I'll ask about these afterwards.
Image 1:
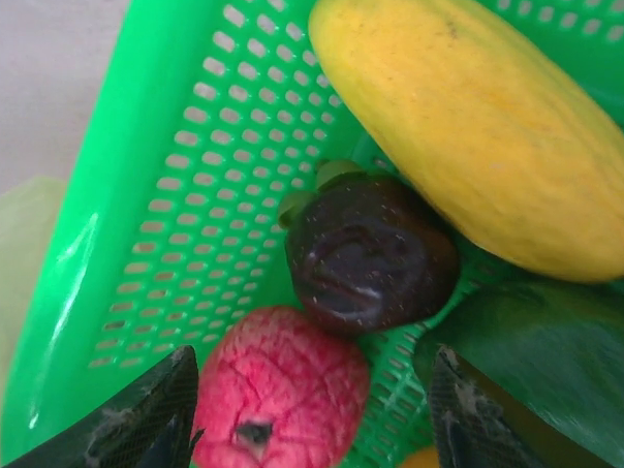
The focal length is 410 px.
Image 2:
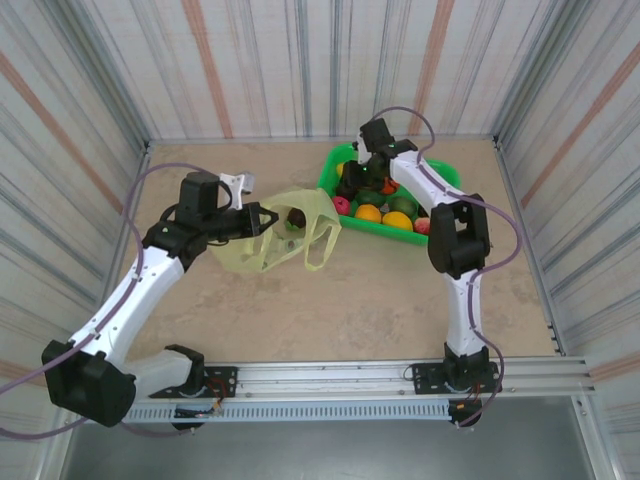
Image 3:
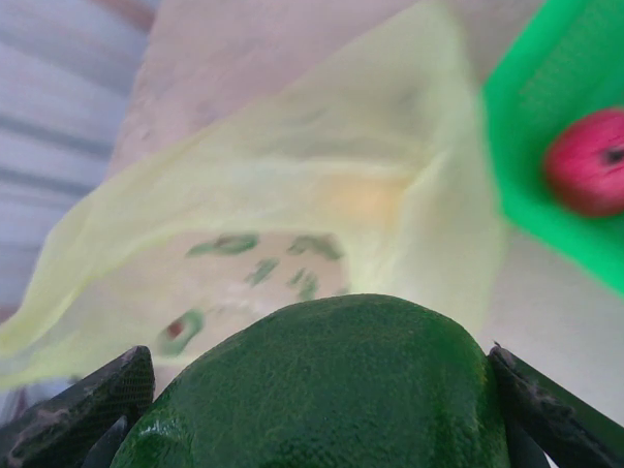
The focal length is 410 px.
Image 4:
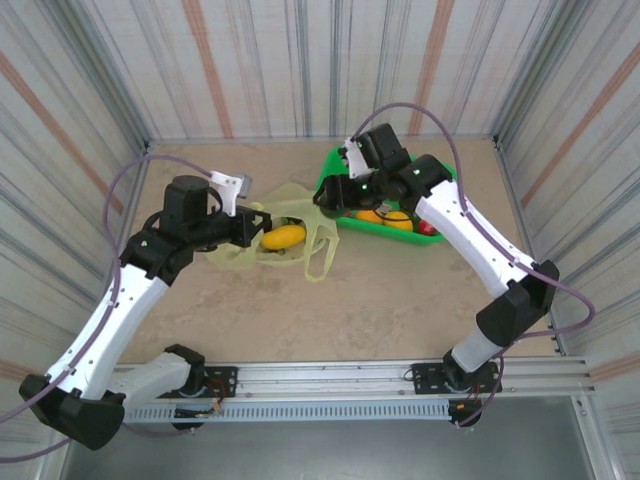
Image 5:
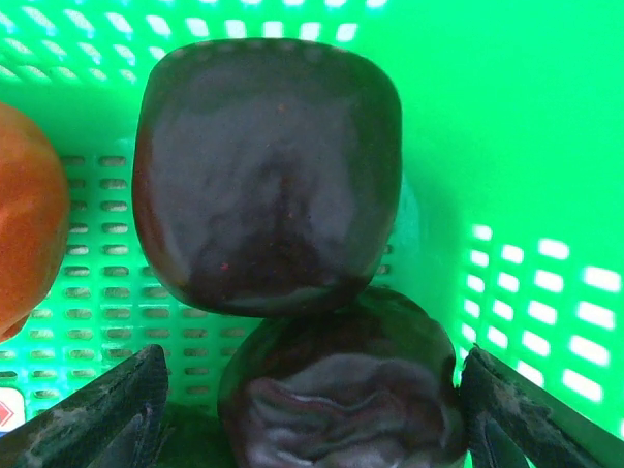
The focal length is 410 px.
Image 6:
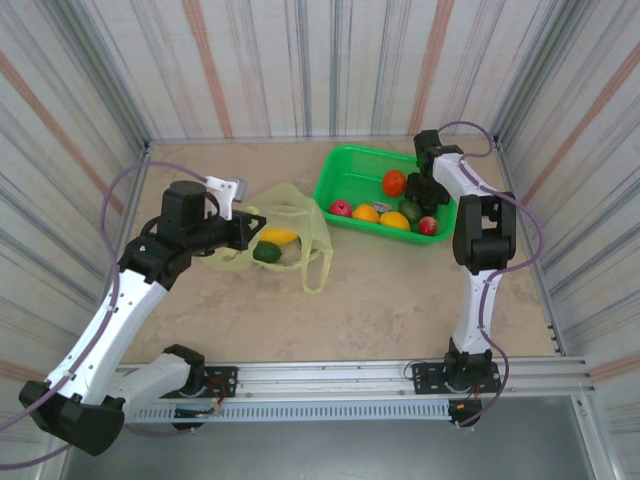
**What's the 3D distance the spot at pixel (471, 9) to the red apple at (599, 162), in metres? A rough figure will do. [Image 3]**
Somewhere around 0.19 metres.

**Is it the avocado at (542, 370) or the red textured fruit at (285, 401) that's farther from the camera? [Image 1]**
That's the red textured fruit.

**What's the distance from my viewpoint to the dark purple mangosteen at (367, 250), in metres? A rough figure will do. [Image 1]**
0.12 metres.

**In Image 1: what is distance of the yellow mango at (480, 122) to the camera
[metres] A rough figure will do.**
Maybe 0.11 metres.

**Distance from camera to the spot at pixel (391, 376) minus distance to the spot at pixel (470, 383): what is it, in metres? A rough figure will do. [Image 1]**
Roughly 0.10 metres farther from the camera.

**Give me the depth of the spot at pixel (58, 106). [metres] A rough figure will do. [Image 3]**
0.60 metres or so.

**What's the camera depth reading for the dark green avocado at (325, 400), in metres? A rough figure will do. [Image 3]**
About 0.06 metres from the camera.

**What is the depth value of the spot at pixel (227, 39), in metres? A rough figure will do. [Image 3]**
The camera is 0.51 metres from the spot at pixel (227, 39).

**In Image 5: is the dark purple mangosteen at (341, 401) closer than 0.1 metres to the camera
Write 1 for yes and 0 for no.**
1

